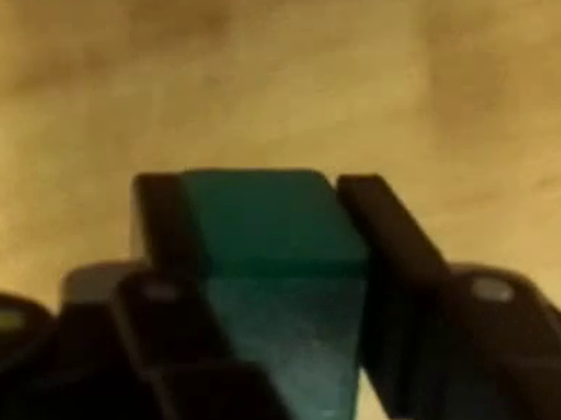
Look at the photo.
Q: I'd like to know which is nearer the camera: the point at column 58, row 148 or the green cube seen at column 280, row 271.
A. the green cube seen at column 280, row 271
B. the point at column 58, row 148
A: A
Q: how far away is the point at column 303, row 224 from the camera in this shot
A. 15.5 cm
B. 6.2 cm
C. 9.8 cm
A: A
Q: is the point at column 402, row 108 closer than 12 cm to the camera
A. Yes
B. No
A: B
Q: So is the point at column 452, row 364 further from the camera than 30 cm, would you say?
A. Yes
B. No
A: B
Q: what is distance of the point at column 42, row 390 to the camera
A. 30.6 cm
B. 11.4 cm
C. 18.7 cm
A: B
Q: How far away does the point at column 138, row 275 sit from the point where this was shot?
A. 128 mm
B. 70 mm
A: A
